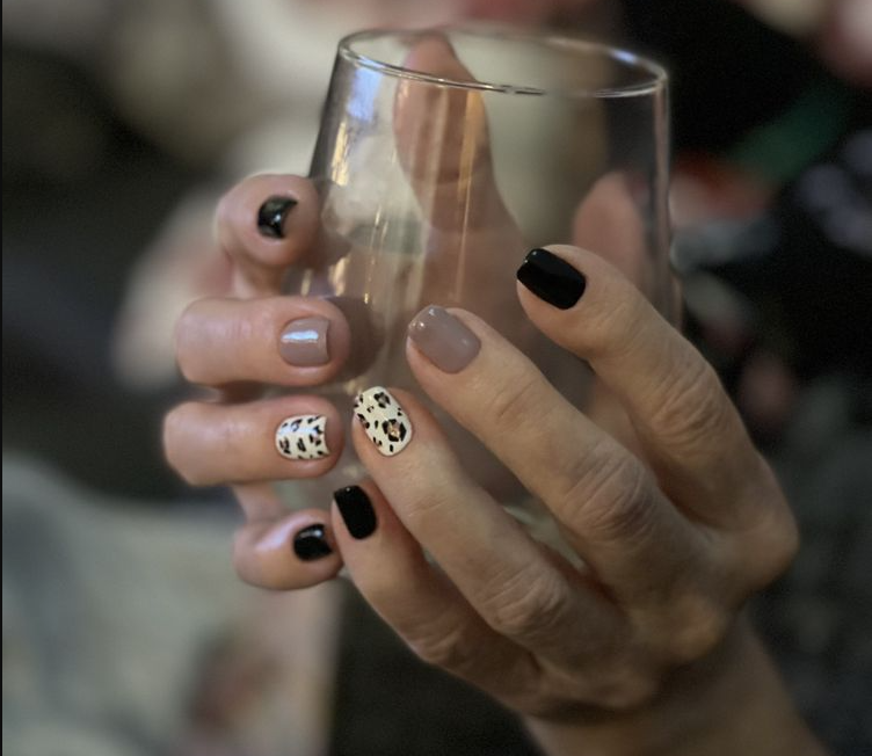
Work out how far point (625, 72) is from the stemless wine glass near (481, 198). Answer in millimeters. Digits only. 71
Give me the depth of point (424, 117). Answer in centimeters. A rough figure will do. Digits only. 34
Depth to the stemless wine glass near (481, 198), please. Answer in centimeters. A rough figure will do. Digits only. 35
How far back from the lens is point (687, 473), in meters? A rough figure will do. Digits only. 0.37
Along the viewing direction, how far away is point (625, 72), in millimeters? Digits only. 403
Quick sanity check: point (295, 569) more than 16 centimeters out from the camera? yes
